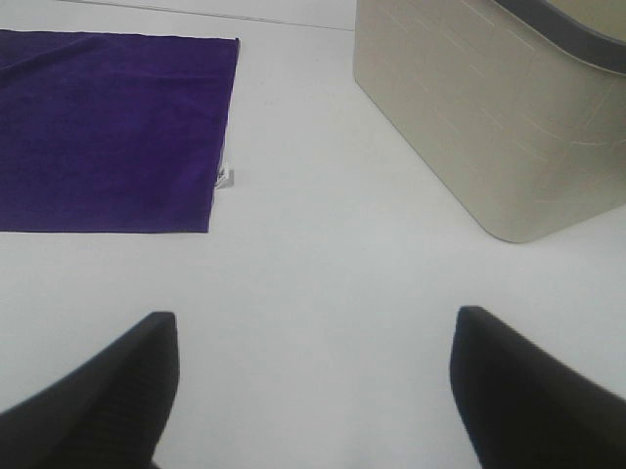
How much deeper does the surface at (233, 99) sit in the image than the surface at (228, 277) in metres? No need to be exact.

0.16 m

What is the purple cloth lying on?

The purple cloth is lying on a white surface.

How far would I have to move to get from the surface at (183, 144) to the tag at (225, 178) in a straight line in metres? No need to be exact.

0.07 m

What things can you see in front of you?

A dark purple cloth with a small white tag, part of a beige rounded object with a dark rim, a white surface, and two dark gripper fingers.

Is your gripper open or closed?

Open

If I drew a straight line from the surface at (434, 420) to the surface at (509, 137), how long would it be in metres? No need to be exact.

0.21 m

